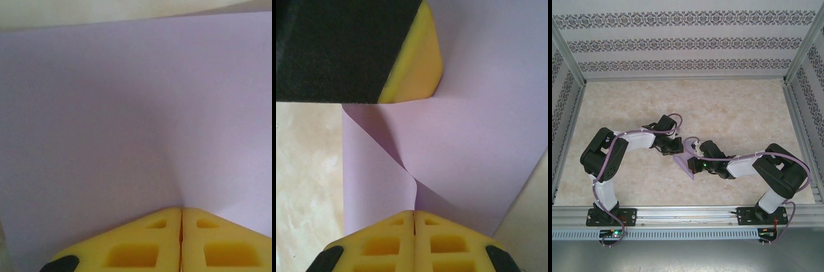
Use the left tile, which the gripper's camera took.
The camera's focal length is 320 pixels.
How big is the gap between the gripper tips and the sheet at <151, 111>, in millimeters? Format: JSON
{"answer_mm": 37}
